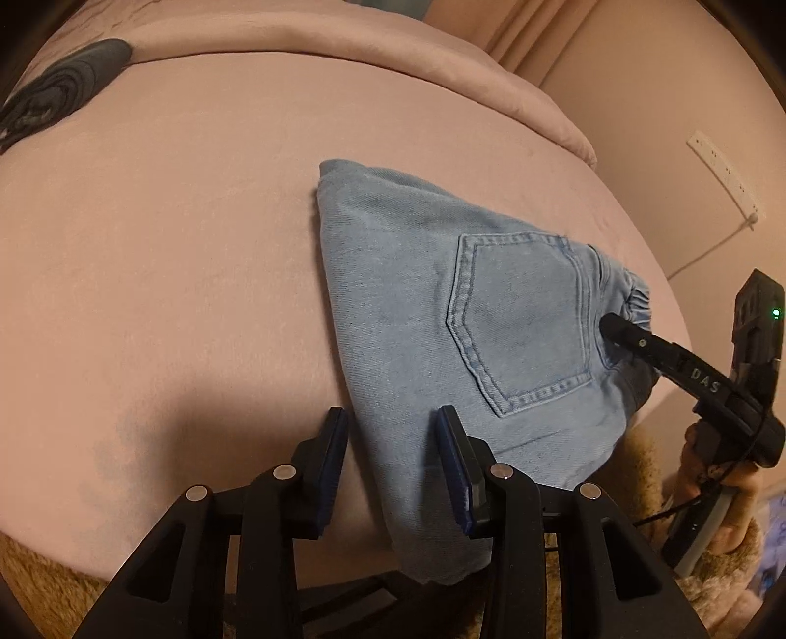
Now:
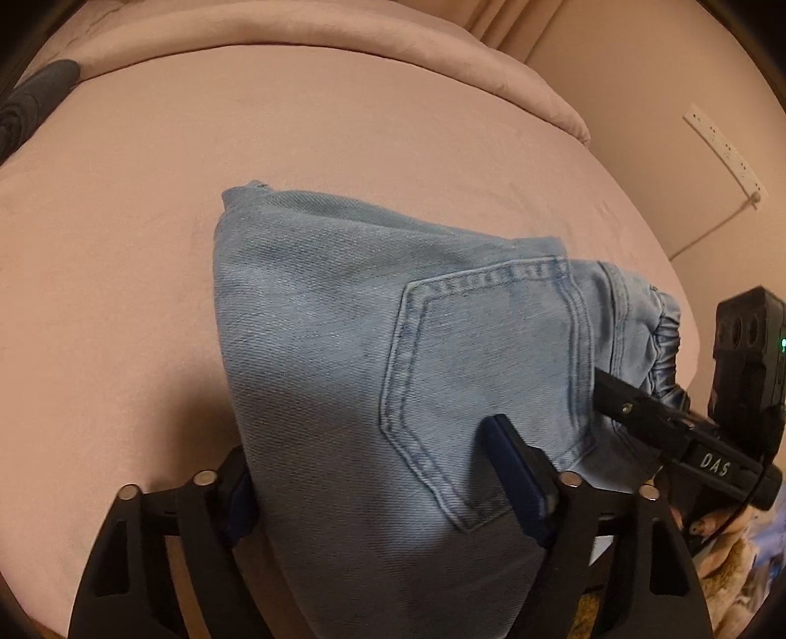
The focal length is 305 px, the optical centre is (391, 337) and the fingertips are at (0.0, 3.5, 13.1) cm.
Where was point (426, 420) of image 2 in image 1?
[480, 323]
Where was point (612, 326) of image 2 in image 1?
[598, 287]
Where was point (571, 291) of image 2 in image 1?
[572, 254]
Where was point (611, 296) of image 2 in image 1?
[599, 265]
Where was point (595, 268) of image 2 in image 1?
[587, 246]
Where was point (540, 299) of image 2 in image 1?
[552, 254]
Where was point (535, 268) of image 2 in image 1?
[545, 237]
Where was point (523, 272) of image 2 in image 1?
[538, 237]
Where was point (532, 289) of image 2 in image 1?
[546, 248]
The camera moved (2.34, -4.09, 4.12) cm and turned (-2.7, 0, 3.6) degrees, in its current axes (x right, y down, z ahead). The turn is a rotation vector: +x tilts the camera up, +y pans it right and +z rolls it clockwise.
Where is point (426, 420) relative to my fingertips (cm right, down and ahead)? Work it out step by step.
In image 1: (480, 323)
Lens distortion: small
With the camera's turn undone = (480, 323) rotated by (2.7, 0, -3.6) degrees = (479, 303)
Disparity in y = 303 - 420 = -117 px
Pixels from centre = 303 - 337 = -34 px
Depth = (focal length · move down - pixels from centre · move ahead) / disparity = (305 · (-4.09) - (-34) · 4.12) / (-117) = (-1247.45 - (-140.08)) / (-117) = -1107.37 / (-117) = 9.5 cm
Right of the camera = (x - centre x) · depth / focal length = (426 - 391) · 9.5 / 305 = 1.1 cm
Down from the camera = (y - centre y) · depth / focal length = (420 - 337) · 9.5 / 305 = 2.6 cm
From the fingertips = (right, down, depth) - fingertips = (1.1, 2.6, 9.5) - (0.0, 3.5, 13.1) = (1.1, -0.9, -3.6) cm
If I closed now, would that point be between the fingertips? maybe
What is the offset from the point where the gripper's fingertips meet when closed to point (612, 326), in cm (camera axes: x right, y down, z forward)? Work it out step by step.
In image 1: (598, 287)
Lens distortion: too large to triangulate
Estimated depth ≈ 12.2 cm
Right of the camera ≈ 11.0 cm
Down from the camera ≈ -0.5 cm
From the fingertips = (right, down, depth) - fingertips = (11.0, -0.5, 12.2) - (0.0, 3.5, 13.1) = (11.0, -4.0, -0.9) cm
If I closed now, would that point be between the fingertips? no
